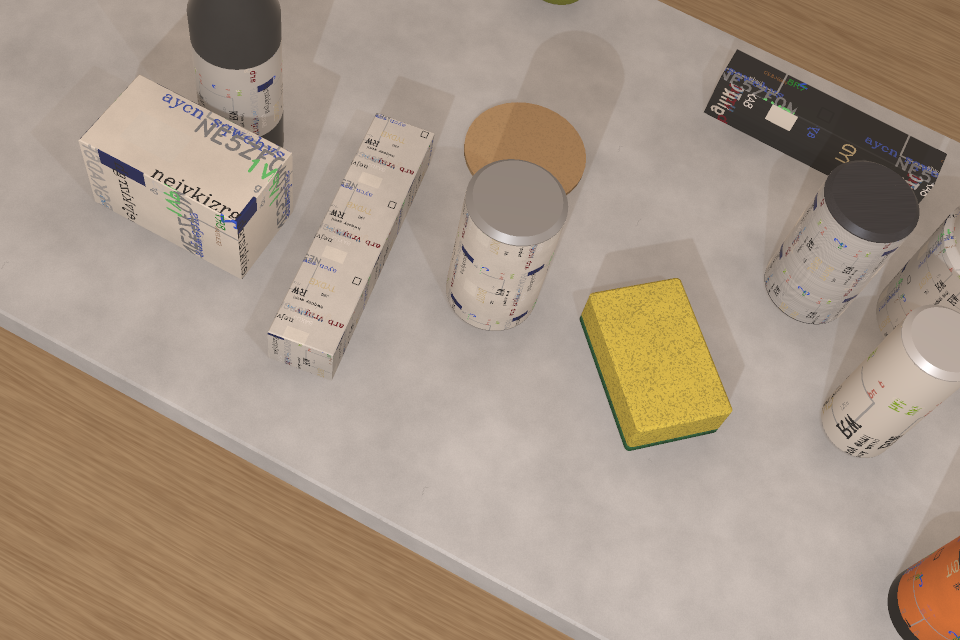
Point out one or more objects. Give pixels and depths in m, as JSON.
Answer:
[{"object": "can", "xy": [505, 243], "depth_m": 0.712}, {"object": "box", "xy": [350, 248], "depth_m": 0.787}]

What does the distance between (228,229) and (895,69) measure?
5.587 ft

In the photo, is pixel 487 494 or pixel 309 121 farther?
pixel 309 121

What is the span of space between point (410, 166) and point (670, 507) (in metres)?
0.301

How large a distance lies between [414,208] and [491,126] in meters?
0.099

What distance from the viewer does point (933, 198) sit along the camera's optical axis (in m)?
0.929

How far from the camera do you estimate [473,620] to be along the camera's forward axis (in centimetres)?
153.2

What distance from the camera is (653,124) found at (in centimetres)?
92.6

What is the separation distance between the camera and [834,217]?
75.6 cm

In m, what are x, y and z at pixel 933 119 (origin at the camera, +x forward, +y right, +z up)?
(2.076, 0.820, 0.362)

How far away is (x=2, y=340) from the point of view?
5.349 feet

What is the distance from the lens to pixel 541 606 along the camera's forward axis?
0.728m

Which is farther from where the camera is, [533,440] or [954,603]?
[533,440]

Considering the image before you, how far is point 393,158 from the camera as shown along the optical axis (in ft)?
2.715

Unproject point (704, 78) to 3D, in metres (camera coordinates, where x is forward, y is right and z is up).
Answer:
(0.957, 0.187, 0.201)

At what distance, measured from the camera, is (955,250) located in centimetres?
76.2

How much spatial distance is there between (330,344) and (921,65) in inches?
68.27

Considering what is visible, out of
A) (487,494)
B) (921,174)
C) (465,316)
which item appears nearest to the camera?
(487,494)
